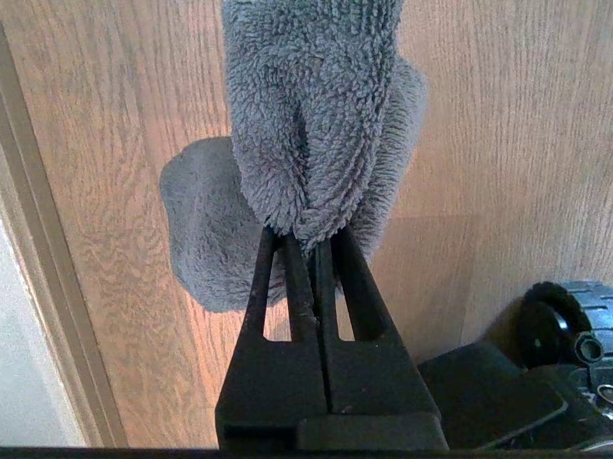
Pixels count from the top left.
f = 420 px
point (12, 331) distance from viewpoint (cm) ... 39.2
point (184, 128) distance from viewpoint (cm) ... 43.3
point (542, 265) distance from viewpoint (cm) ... 54.8
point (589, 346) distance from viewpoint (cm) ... 39.5
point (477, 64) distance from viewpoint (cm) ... 43.8
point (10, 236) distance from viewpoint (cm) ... 38.6
